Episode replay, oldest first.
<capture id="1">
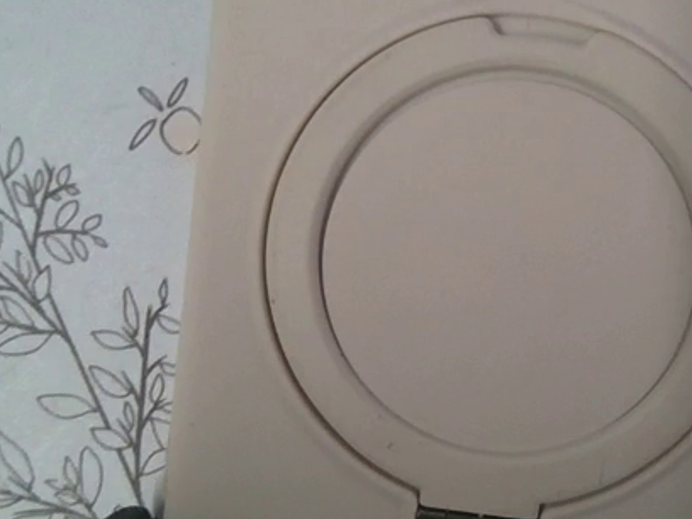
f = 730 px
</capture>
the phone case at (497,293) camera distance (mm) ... 94
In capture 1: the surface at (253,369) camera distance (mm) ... 95
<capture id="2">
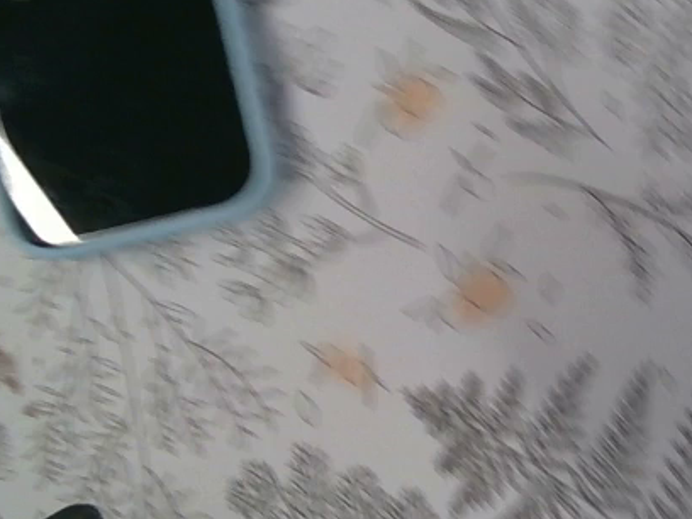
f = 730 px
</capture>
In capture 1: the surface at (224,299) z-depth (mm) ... 96
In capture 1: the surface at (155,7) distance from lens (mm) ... 99
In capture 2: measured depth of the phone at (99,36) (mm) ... 216
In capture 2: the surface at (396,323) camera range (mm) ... 208
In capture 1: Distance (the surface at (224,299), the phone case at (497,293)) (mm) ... 35
